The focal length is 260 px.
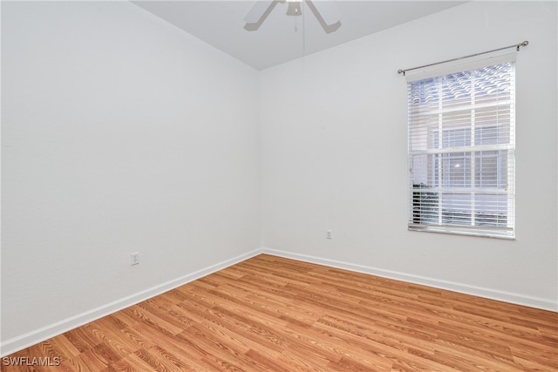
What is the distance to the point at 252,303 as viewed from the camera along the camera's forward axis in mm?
2400

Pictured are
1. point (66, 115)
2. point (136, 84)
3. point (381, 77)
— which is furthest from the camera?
point (381, 77)

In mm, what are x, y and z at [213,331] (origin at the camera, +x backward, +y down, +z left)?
(-1960, 1099, 497)

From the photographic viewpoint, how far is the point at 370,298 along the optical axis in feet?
8.11

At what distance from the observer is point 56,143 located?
1958 mm

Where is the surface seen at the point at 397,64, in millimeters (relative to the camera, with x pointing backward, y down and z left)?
(-2838, -1334, -1291)

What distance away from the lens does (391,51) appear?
2.87 meters

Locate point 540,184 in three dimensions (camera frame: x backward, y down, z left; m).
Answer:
(-2.20, -0.01, -2.21)

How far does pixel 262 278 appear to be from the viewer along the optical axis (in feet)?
9.88

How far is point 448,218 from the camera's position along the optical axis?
2.66 m

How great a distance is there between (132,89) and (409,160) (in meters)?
2.87

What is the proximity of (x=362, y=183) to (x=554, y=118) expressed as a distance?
1678mm

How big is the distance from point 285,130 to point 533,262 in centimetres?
295

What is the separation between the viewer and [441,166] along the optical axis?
8.79 ft

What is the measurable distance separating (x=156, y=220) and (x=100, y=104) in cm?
115

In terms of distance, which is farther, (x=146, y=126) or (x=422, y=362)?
(x=146, y=126)

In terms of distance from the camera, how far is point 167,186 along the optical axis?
8.90 feet

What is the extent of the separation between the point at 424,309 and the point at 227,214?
2.37 meters

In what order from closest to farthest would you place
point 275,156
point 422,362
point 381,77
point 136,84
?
point 422,362 < point 136,84 < point 381,77 < point 275,156

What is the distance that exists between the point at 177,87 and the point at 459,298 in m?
3.53

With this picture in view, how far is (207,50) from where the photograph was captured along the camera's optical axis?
10.3 feet

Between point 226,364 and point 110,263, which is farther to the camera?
point 110,263
